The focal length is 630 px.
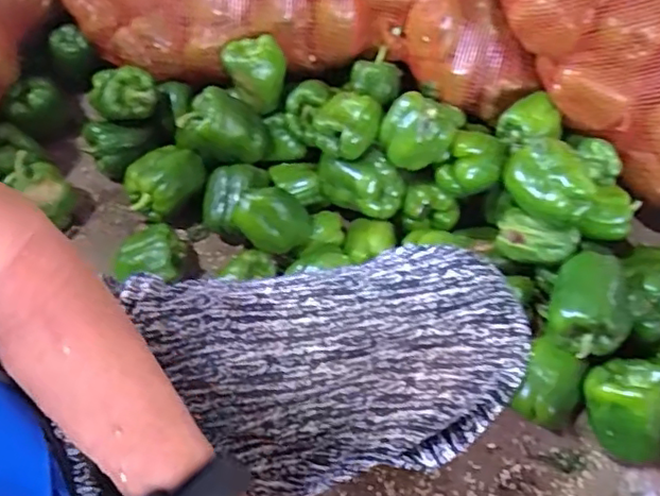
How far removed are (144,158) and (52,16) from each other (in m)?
0.26

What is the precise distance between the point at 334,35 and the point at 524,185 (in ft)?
1.13

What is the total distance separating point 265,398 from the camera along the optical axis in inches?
15.56

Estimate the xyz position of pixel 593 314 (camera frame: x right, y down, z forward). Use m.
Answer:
(0.294, 0.074, 0.710)

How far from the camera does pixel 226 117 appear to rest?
2.621ft

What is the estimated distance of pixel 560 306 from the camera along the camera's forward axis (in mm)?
743

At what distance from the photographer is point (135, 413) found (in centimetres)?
30.8

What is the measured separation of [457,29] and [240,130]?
32.4cm

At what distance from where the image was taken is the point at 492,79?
0.87m

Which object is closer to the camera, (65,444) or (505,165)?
(65,444)

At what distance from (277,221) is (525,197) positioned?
0.31 meters

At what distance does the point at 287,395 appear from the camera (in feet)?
1.30

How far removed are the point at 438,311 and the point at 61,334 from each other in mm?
232

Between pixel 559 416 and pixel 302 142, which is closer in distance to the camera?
pixel 559 416

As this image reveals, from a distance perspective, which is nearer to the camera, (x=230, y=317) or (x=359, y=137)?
(x=230, y=317)

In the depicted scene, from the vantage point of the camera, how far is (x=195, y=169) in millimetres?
871

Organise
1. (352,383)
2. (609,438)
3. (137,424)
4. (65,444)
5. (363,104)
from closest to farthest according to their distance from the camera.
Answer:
(137,424), (65,444), (352,383), (609,438), (363,104)

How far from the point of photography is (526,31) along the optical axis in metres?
0.77

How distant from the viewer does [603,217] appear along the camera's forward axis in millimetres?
788

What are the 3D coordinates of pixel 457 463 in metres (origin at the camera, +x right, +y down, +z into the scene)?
(0.153, 0.257, 0.763)

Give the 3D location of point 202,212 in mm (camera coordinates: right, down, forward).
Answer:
(-176, -48, 866)

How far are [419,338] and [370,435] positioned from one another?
0.253 ft

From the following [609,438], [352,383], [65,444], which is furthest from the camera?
[609,438]
